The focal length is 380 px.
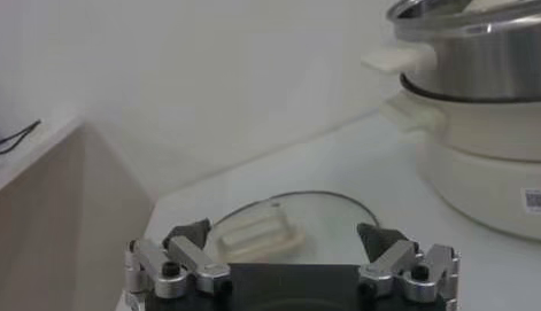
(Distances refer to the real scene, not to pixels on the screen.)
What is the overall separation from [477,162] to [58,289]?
0.84 metres

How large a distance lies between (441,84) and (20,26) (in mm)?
648

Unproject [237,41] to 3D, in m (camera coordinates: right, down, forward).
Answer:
(-0.057, -0.196, 0.643)

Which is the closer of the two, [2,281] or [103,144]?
[103,144]

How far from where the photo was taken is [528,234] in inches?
13.29

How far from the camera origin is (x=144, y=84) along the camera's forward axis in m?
0.66

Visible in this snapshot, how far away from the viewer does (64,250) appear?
2.552 ft

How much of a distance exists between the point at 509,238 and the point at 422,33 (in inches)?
8.31

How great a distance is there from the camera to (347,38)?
654 millimetres

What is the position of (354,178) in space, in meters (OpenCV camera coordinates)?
(0.121, 0.033, 0.549)

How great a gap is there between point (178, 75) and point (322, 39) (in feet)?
0.85

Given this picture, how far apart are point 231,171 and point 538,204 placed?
1.654ft

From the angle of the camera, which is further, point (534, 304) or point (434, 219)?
point (434, 219)

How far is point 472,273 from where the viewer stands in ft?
1.12

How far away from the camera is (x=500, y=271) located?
1.100 feet

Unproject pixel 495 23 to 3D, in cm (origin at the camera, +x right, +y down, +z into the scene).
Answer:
(16.1, -9.4, 26.3)

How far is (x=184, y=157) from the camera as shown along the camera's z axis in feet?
2.37

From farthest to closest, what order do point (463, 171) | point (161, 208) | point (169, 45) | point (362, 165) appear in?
point (161, 208) → point (169, 45) → point (362, 165) → point (463, 171)

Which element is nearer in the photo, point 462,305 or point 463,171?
point 462,305

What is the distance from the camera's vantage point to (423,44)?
0.32 m

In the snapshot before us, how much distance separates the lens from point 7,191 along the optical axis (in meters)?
0.72

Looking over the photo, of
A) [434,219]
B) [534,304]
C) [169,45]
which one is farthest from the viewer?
[169,45]

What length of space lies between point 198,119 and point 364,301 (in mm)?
586
